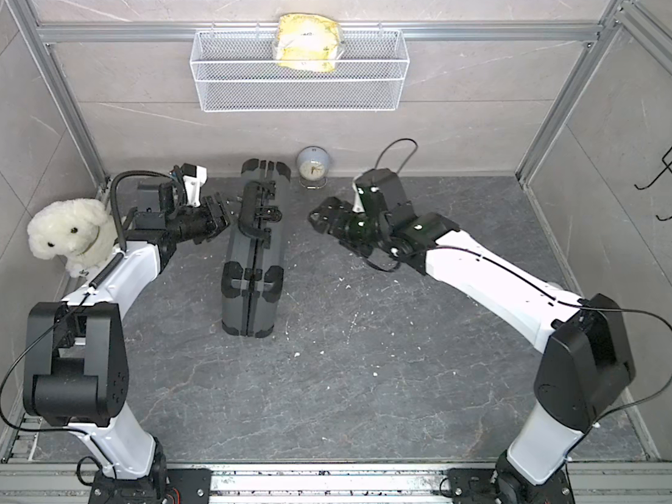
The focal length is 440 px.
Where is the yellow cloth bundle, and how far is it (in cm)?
(306, 41), 87.1 cm
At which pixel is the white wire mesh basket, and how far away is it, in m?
(229, 69), 0.918 m
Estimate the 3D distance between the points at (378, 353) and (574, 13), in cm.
81.8
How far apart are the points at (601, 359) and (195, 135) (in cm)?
97.3
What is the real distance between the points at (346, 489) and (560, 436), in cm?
38.3
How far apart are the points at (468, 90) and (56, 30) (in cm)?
93.4
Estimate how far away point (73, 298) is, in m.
0.512
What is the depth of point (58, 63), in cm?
100.4
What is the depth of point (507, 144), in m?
1.199
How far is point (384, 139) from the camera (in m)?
0.662
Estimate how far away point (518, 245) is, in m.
1.091
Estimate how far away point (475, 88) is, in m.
1.070
